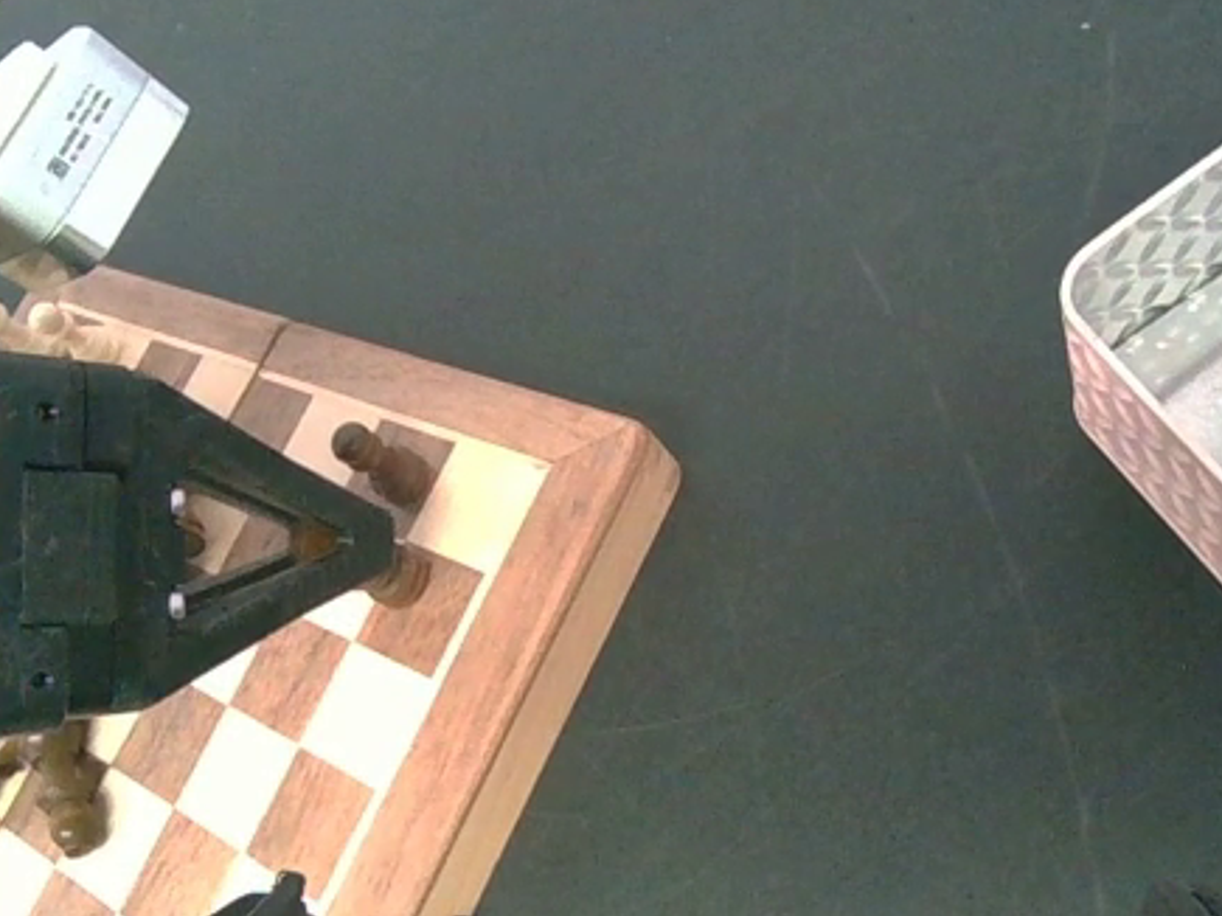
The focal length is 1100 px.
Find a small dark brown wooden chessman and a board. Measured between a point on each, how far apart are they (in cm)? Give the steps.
Small dark brown wooden chessman: at (397, 470), depth ≈ 29.7 cm
Board: at (363, 751), depth ≈ 28.1 cm
Offset in the image plane ≈ 7.3 cm
Depth offset = 29.7 - 28.1 = 1.6 cm
Distance = √(offset in the image plane² + depth offset²) = √(7.3² + 1.6²) = 7.5 cm
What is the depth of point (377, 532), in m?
0.269
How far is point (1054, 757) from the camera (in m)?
0.241
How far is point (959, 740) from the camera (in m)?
0.250
